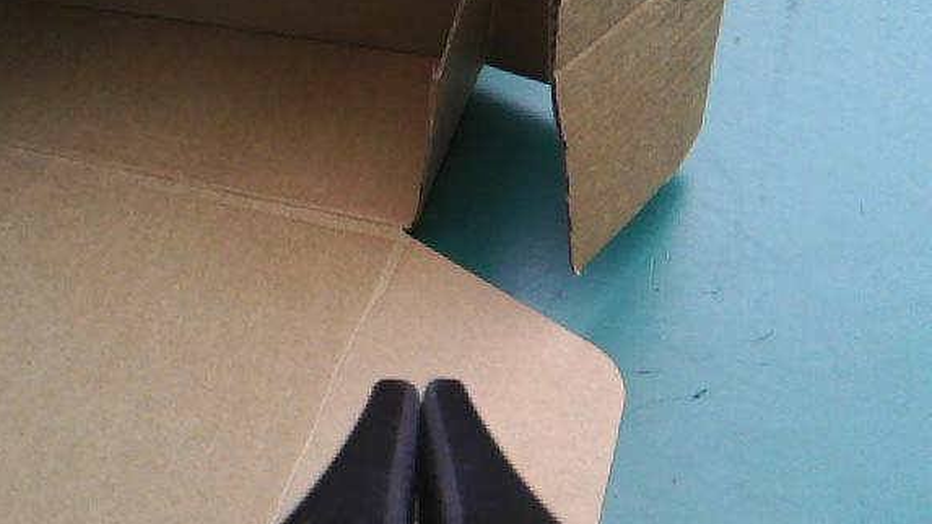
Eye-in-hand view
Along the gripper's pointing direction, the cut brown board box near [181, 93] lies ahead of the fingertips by 28.4 cm.
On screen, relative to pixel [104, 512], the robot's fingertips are higher.
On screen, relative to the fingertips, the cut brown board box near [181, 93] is higher.
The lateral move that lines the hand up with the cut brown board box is 11.3 cm to the left.
